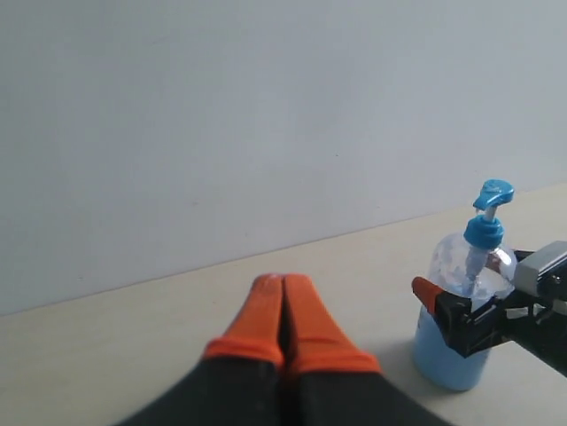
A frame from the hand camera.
Input: Which has the lower depth value, point <187, 344> or point <219, 373>? Answer in a sentence.
Output: The nearer to the camera, of point <187, 344> and point <219, 373>, is point <219, 373>.
Input: What's the camera's distance to point <314, 109>? Answer in a sentence.
Output: The distance from the camera to point <314, 109> is 0.64 m.
Input: How far is it from point <204, 102> over to point <187, 344>? Answer in a sentence.
Output: Between point <204, 102> and point <187, 344>, the distance is 0.32 m.
Input: Please verify whether the lens is less than 0.27 m from point <398, 308>. (Y/N)
Output: N
Input: Which is closer to where the photo was taken from, point <204, 102> or point <349, 217>? Answer in a sentence.
Output: Depth-wise, of point <204, 102> and point <349, 217>, the nearer is point <204, 102>.
